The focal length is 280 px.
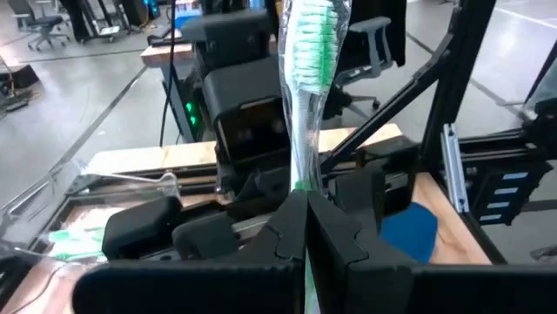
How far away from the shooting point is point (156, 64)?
1509 millimetres

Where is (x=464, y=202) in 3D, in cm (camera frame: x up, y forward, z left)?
(-7.5, 48.4, -31.8)

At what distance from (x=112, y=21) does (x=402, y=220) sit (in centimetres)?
651.2

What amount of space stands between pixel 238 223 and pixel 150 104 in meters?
3.303

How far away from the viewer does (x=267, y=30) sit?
194 mm

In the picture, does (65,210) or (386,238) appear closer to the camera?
(386,238)

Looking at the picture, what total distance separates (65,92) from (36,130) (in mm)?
950

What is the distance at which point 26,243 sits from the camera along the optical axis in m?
0.454

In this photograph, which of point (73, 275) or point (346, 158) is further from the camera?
point (346, 158)

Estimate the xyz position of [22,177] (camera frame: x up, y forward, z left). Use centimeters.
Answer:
(-14.5, 226.8, 210.2)

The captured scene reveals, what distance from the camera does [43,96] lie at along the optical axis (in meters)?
3.602

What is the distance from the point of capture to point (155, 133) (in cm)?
259.0

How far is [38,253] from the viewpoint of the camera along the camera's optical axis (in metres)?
0.470

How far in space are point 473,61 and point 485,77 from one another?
310.5cm

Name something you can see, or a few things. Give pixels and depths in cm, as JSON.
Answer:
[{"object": "green toothbrush", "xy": [306, 96], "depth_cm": 10.9}]

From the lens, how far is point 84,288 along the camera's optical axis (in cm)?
3.5

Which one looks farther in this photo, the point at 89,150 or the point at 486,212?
the point at 89,150

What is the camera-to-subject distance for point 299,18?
104 mm
